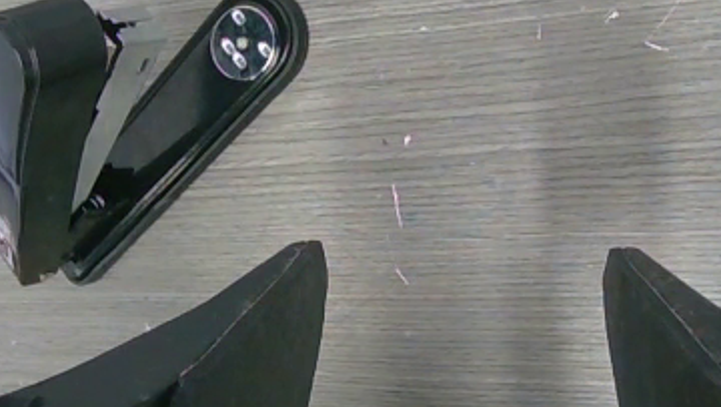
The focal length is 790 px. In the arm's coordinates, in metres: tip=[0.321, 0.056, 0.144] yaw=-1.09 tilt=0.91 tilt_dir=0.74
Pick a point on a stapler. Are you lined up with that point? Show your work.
Stapler: pixel (91, 159)
Going straight down, the gripper lands at: (584, 218)
Offset right in the picture: about -0.166 m
Offset up in the picture: about 0.020 m
Picture right, in the arm's axes = (cos(yaw), sin(yaw)) = (cos(-1.09), sin(-1.09)) = (0.462, -0.887)
Picture up, in the arm's axes = (-sin(yaw), cos(yaw)) = (0.887, 0.462)
Move = offset right * picture right + offset up * picture up = -0.166 * (0.462, -0.887) + 0.020 * (0.887, 0.462) = (-0.059, 0.156) m
New position = tip + move = (0.321, 0.056) + (-0.059, 0.156) = (0.262, 0.212) m
Length of the move = sqrt((-0.059)^2 + 0.156^2) = 0.167 m
Lined up (within 0.02 m)? 0.167 >= 0.02, so no
